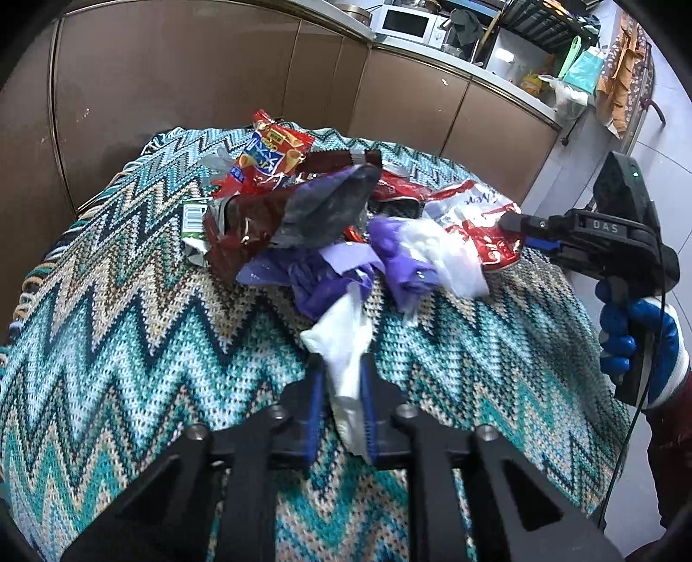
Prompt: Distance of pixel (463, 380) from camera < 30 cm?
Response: Yes.

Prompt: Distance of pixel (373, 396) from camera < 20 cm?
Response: Yes.

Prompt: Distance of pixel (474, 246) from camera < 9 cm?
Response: No.

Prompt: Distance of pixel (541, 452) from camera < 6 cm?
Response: No.

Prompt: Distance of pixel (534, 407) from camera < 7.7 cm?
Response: No.

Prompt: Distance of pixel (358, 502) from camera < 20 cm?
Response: Yes.

